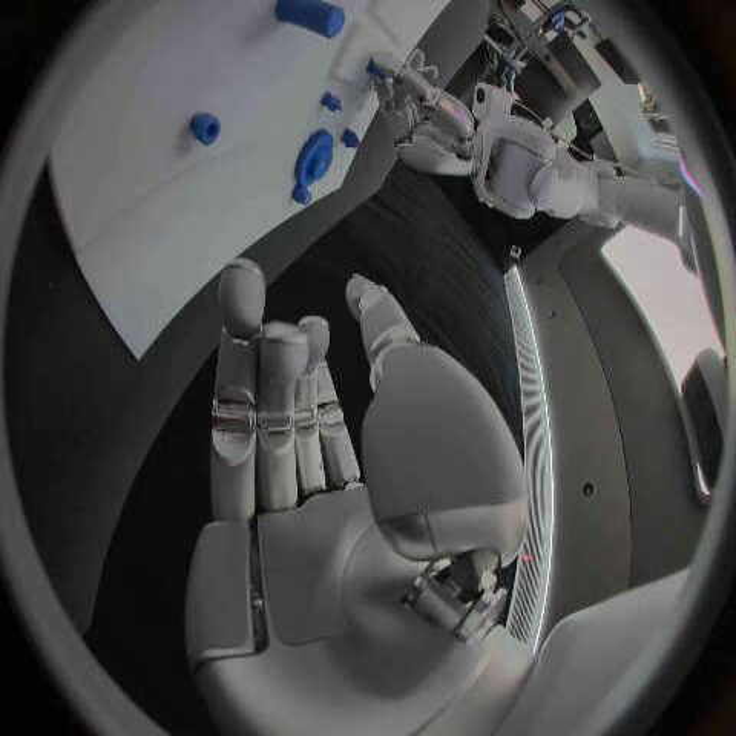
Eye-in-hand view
**What's the z-distance of pixel column 399, row 243 from the camera, in cm? Answer in a sentence.**
Its depth is about 111.5 centimetres.

**is pixel column 238, row 236 closer than 10 centimetres to the camera
(Y/N)**
N

**Report the depth value at pixel column 296, row 172. Give it in cm. Tell me briefly.**
Somewhere near 18.7 centimetres.

**I need the actual distance from pixel column 296, row 172 to pixel column 399, row 243, not the on-screen one. Give it in cm. Tell me briefly.**
About 105.5 centimetres.

**Where along the depth axis is pixel column 247, row 203, counting from the camera, in cm? Tell me briefly.**
15.5 centimetres, roughly.

**Is pixel column 385, row 252 more remote from the camera than pixel column 425, row 218? (Y/N)**
N

